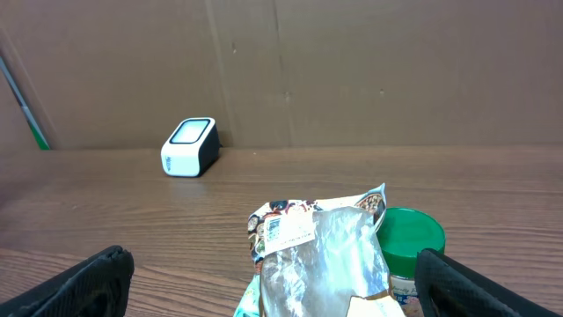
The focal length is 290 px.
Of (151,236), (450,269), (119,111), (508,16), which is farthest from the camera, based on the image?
(119,111)

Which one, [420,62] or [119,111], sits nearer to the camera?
[420,62]

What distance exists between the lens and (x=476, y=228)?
0.352 m

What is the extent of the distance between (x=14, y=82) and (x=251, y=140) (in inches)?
29.56

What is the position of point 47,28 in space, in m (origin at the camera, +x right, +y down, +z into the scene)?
(-0.594, -0.329, 0.724)

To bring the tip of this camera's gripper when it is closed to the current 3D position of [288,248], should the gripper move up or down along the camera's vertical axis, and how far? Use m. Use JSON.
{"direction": "down", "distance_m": 0.042}

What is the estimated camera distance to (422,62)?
524 mm

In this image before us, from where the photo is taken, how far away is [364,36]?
53.1 centimetres

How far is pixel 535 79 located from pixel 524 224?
293 millimetres

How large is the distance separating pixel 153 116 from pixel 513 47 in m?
0.779

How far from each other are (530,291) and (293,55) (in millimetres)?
503

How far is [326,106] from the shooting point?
1.993 feet

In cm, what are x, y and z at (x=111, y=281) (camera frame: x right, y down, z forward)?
(-4.9, 3.6, 8.2)

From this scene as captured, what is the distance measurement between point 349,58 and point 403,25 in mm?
106

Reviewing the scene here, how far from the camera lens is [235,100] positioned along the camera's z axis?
66.1 cm

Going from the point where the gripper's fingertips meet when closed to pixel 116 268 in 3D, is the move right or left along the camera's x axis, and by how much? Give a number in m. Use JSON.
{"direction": "left", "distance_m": 0.048}

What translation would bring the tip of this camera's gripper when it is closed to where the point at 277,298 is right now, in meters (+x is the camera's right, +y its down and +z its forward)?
(-0.001, 0.076, 0.127)

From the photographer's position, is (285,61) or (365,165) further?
(285,61)

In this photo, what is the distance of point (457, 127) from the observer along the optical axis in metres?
0.553

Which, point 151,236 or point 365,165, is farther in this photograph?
point 365,165

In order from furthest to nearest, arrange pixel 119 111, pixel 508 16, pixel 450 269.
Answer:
pixel 119 111 → pixel 508 16 → pixel 450 269

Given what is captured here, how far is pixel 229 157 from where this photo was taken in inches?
25.80

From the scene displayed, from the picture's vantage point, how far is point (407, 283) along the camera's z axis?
0.229m

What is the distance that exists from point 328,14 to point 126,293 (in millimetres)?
556

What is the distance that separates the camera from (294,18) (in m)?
0.550

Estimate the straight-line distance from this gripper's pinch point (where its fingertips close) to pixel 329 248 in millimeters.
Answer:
138

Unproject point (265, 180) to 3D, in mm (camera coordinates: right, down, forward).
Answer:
(-26, 44, 530)
